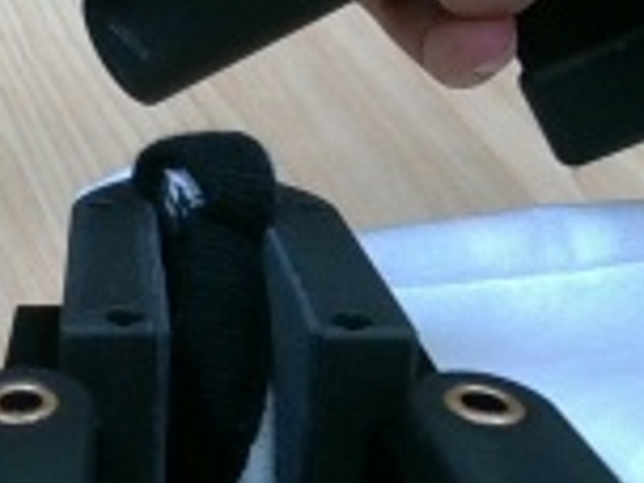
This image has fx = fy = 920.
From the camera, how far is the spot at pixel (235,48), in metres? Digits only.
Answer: 0.153
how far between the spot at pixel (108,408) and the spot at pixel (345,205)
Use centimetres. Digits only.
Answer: 24.0
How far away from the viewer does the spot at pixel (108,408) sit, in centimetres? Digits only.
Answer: 7.4
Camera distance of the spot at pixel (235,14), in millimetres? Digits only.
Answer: 147
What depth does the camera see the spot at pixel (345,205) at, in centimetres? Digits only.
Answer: 31.2
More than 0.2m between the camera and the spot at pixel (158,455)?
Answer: No.
